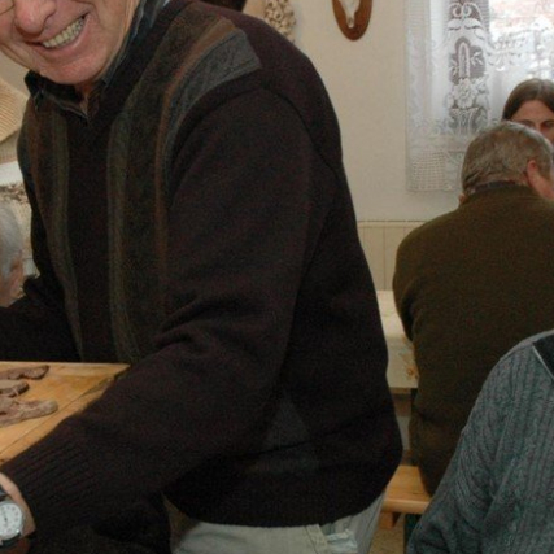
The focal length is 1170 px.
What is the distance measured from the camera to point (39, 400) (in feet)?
4.89

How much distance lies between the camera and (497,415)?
157cm

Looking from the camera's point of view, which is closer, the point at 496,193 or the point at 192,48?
the point at 192,48

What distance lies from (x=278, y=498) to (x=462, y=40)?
3.36 m

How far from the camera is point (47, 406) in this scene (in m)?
1.44

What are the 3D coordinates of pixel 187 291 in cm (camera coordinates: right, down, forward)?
(-10, 2, 136)

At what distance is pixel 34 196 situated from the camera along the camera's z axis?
1842 mm

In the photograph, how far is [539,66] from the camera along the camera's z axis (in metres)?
4.62

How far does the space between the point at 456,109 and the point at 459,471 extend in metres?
3.26

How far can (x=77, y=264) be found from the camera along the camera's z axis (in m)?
1.69

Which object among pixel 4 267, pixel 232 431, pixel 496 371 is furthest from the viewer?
pixel 4 267

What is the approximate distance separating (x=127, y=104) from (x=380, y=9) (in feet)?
11.2

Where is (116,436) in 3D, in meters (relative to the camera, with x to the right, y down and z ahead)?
(-0.17, 0.17, 1.25)

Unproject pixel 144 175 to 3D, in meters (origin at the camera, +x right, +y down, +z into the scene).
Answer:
(-0.18, -0.13, 1.54)

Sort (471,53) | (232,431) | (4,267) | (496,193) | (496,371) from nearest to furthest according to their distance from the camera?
(232,431) → (496,371) → (4,267) → (496,193) → (471,53)

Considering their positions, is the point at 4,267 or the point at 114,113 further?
the point at 4,267

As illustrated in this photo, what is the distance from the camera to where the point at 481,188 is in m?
3.12

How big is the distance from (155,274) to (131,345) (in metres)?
0.14

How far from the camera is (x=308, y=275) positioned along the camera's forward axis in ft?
5.13

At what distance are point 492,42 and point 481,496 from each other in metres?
3.33

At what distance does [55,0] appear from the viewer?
4.88ft

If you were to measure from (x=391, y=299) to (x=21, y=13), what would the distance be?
2853 mm
